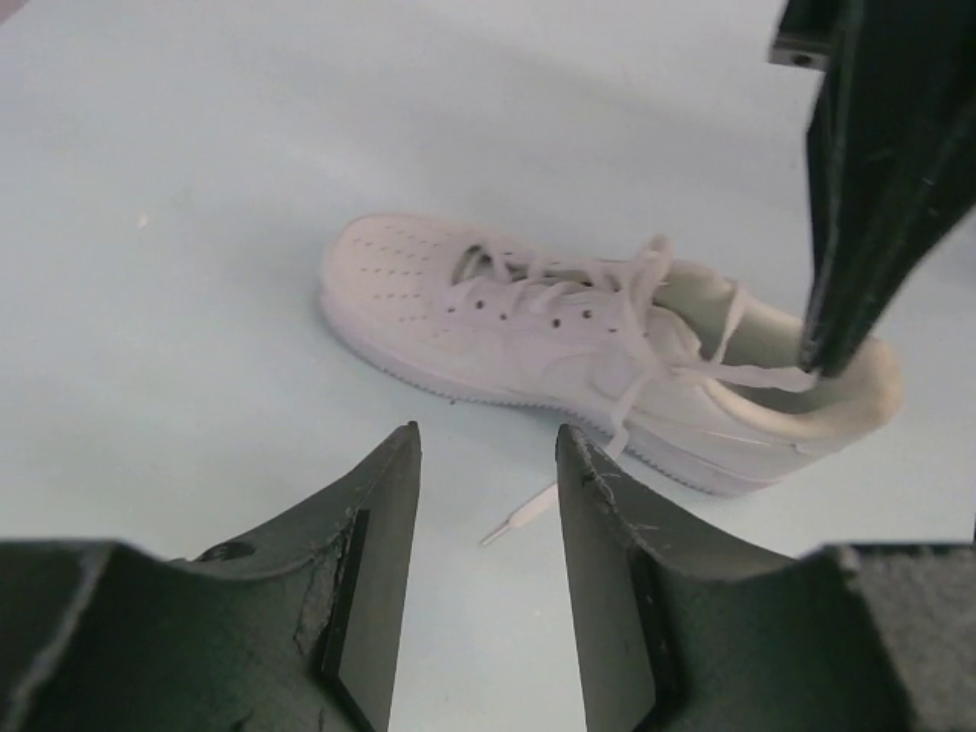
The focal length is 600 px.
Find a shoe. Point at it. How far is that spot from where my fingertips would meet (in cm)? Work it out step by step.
Where the fingertips would meet: pixel (485, 441), depth ≈ 14.9 cm
Shoe: pixel (648, 346), depth ≈ 24.3 cm
Ahead = object depth − fingertip depth = 24.3 − 14.9 = 9.4 cm
Right of the fingertips ≈ 6.5 cm
Down from the fingertips ≈ -2.7 cm
Distance = √(ahead² + right² + down²) = √(9.4² + 6.5² + (-2.7)²) = 11.7 cm
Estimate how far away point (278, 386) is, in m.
0.331
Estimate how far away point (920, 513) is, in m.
0.348
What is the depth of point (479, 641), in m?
0.297
